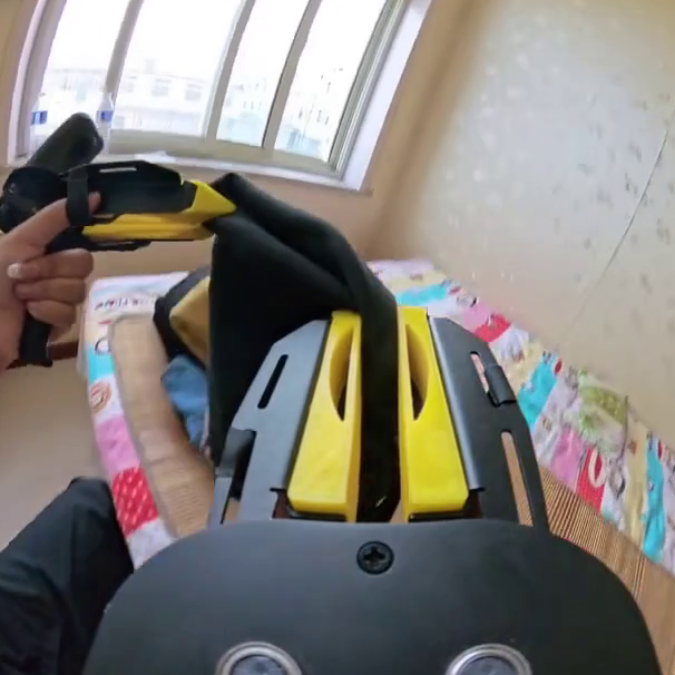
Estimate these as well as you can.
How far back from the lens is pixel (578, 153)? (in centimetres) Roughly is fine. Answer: 123 centimetres
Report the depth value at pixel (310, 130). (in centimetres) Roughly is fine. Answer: 185 centimetres
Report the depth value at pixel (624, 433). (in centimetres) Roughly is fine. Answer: 107 centimetres
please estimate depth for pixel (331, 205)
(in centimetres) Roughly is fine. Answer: 201 centimetres
